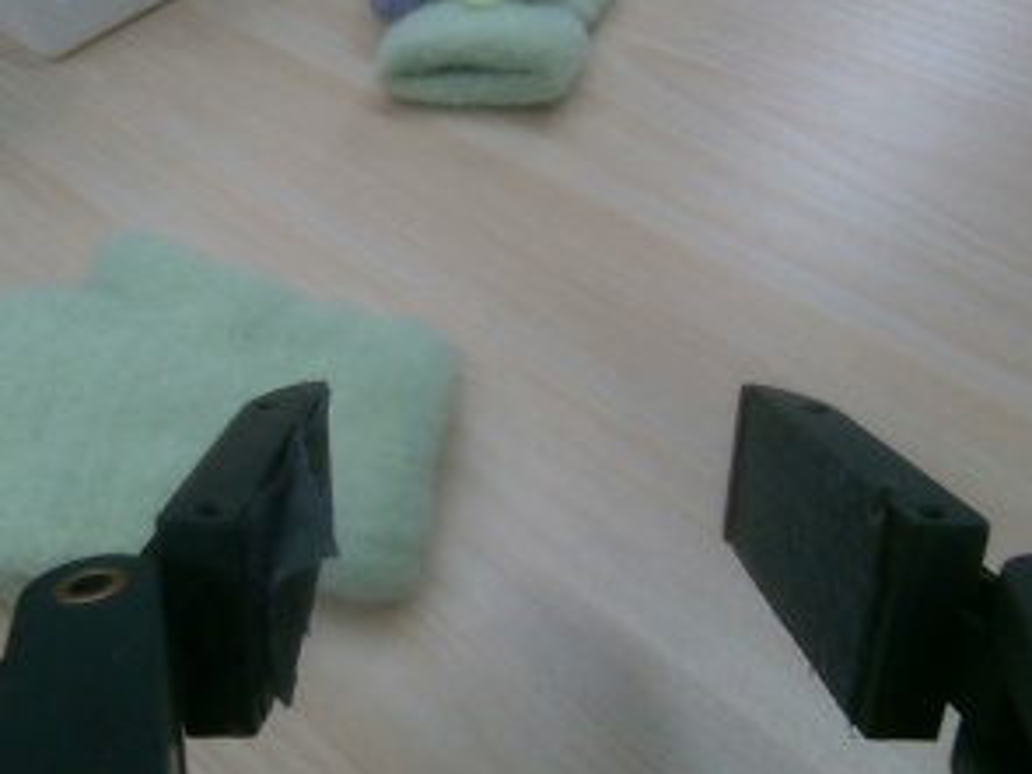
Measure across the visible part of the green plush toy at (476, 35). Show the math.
Actual size: about 5.6 cm
Edge pixels: (386, 35), (585, 35)
Size in the image = 585 - 386 = 199 px
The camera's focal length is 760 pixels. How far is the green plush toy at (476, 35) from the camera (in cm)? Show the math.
Depth = focal length * actual size / size in the image = 760 * 5.6 / 199 = 21.4 cm
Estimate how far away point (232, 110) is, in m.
0.225
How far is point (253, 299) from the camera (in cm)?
16.5
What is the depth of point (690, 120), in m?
0.214
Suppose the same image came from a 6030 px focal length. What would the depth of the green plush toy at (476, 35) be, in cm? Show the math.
Depth = focal length * actual size / size in the image = 6030 * 5.6 / 199 = 169.7 cm
